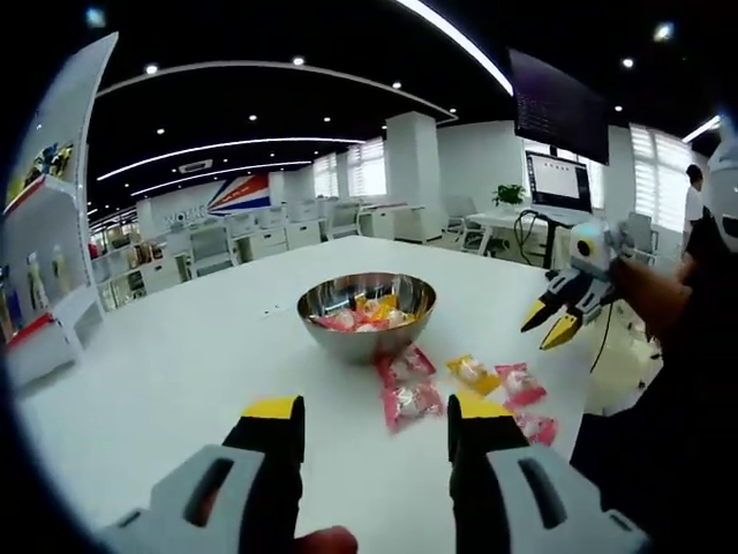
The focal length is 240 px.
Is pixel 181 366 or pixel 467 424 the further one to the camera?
pixel 181 366

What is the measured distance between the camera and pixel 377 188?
538.5 cm

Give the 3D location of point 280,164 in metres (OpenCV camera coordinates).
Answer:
(-2.680, -3.247, 5.844)

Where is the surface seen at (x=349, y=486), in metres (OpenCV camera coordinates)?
(-0.025, 0.188, 0.163)

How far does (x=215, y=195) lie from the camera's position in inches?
244.43

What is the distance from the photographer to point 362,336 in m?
0.27

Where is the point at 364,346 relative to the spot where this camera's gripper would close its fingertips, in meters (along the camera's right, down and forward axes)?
(-0.012, 0.026, 0.154)

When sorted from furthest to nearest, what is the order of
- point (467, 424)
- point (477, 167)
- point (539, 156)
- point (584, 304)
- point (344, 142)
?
1. point (344, 142)
2. point (477, 167)
3. point (539, 156)
4. point (584, 304)
5. point (467, 424)

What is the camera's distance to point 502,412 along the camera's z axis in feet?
0.25

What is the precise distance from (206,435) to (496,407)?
1.026ft

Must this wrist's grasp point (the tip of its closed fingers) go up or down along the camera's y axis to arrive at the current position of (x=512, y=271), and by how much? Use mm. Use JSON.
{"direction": "up", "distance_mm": 79}

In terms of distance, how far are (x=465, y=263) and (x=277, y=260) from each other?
2.429 feet

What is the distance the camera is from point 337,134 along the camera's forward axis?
4.96 metres

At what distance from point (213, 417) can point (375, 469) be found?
0.710 feet

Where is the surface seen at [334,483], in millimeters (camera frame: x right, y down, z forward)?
(-39, 188, 167)

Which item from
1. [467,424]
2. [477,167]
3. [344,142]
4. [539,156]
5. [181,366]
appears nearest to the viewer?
[467,424]

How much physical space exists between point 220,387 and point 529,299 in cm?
62.9

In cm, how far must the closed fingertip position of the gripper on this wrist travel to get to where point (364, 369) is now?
21.8

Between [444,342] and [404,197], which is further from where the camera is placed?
[404,197]

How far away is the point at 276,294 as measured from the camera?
615 millimetres

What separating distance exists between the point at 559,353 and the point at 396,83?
3840 mm

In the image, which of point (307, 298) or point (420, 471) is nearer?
point (420, 471)

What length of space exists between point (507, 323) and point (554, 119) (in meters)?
0.78

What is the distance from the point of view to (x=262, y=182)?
6425mm

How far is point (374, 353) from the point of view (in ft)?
0.96

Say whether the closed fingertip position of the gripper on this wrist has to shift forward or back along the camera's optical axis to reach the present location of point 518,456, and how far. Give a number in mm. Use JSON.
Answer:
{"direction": "back", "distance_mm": 77}

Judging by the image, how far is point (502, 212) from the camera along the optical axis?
235.6cm
